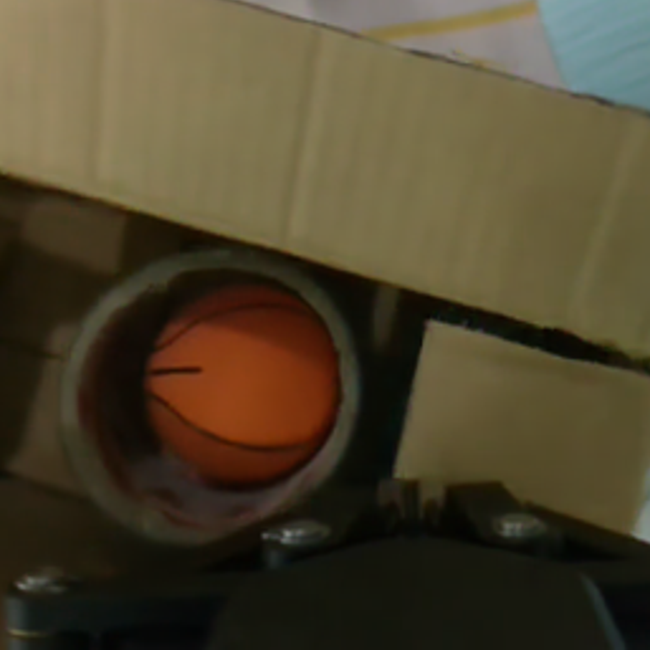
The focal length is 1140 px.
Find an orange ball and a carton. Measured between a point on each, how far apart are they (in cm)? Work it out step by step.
Orange ball: pixel (246, 355), depth: about 33.5 cm
Carton: pixel (72, 120), depth: about 24.4 cm
Difference across the image: about 6.8 cm
Depth difference = 33.5 - 24.4 = 9.1 cm
Total distance = sqrt(difference across the image^2 + depth difference^2) = sqrt(6.8^2 + 9.1^2) = 11.4 cm
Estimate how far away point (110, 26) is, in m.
0.233
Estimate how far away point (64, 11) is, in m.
0.234
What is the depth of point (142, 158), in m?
0.244
